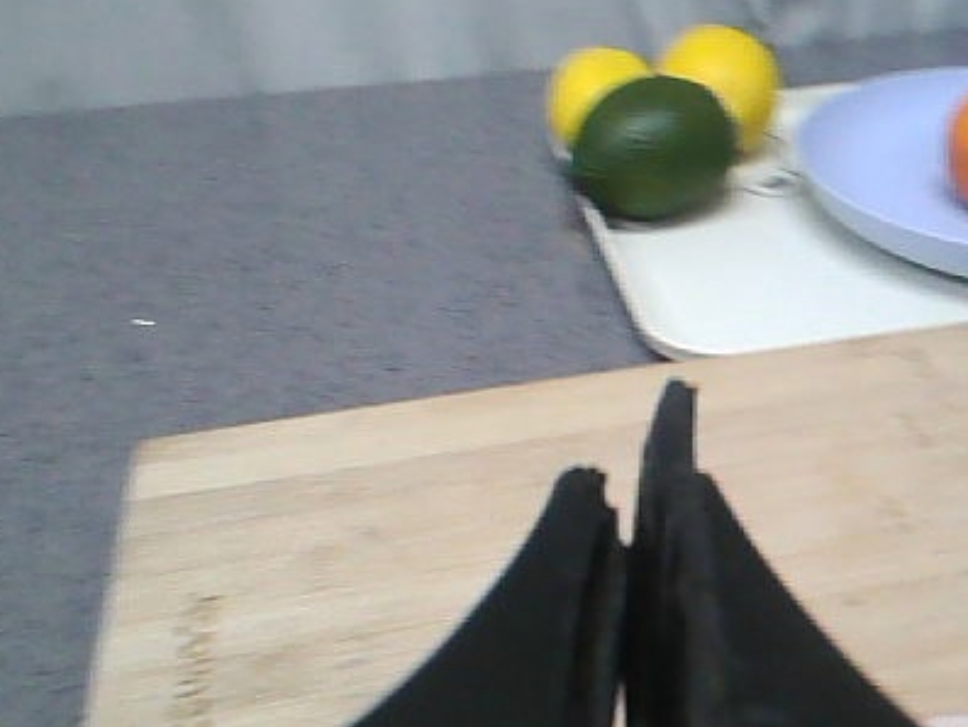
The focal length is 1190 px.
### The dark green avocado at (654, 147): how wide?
0.077 m.

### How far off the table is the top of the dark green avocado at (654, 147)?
0.064 m.

